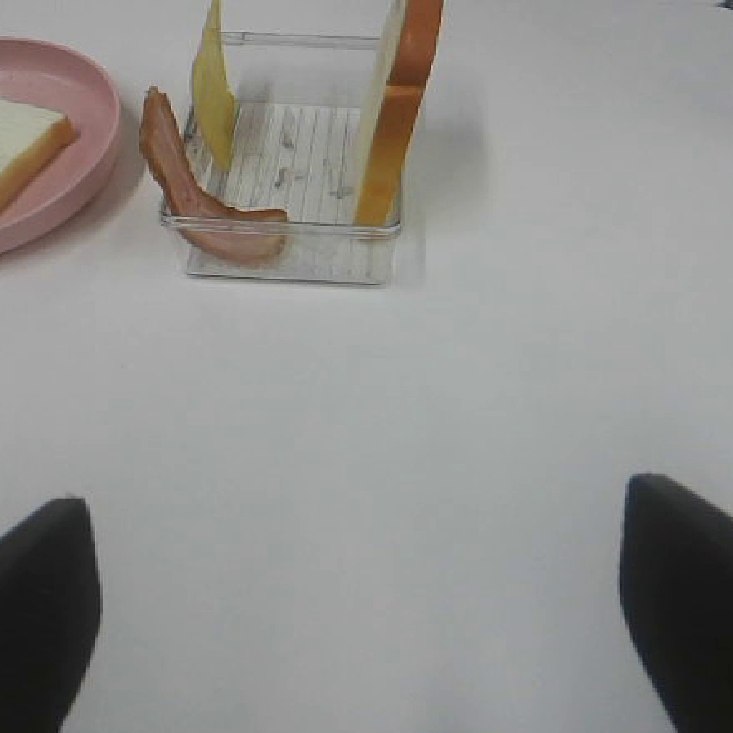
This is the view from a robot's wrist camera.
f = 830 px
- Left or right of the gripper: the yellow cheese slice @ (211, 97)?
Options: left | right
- left
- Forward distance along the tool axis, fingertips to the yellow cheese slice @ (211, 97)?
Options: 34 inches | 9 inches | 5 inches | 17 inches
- 17 inches
